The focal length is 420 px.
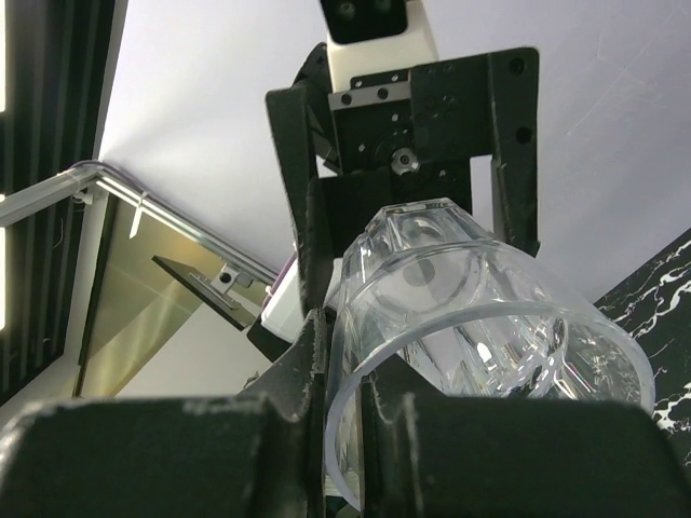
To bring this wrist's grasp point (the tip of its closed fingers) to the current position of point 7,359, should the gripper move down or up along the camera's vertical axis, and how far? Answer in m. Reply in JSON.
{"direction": "down", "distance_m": 0.644}

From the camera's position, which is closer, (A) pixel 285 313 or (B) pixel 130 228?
(A) pixel 285 313

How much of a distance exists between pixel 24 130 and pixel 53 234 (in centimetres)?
86.5

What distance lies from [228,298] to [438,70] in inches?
29.49

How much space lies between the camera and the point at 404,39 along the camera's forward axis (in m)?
0.222

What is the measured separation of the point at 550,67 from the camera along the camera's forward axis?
578 millimetres

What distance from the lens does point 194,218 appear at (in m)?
0.883

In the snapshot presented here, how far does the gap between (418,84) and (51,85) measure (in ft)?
7.800

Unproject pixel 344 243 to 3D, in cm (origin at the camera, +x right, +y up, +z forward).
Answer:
(-0.3, 1.2, 24.0)

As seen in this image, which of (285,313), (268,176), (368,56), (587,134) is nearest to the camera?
(368,56)

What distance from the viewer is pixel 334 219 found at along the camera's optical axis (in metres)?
0.239

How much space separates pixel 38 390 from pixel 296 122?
399.1cm

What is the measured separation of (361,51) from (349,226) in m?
0.095

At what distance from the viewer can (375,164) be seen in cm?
24.3

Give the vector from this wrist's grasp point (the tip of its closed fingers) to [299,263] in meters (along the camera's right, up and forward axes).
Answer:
(-0.021, 0.019, 0.044)

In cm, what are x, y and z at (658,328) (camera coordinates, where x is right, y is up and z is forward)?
(40.7, -8.6, 55.2)

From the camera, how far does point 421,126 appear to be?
21.9 cm

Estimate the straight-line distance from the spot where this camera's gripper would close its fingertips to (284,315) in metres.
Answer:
0.353

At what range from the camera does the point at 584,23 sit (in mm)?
542

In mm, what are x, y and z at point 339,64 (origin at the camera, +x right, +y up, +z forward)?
(-6, 110, 231)

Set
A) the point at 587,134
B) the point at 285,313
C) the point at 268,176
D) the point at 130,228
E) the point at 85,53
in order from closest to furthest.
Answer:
the point at 285,313, the point at 587,134, the point at 268,176, the point at 85,53, the point at 130,228

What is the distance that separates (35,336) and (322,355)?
12.150 feet

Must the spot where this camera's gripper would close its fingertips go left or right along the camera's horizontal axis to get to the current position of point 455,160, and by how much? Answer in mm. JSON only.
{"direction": "right", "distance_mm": 57}

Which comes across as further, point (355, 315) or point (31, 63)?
point (31, 63)

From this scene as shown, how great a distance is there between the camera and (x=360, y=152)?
9.53 inches

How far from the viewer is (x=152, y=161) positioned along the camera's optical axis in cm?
83.7

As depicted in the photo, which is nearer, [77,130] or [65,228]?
[77,130]
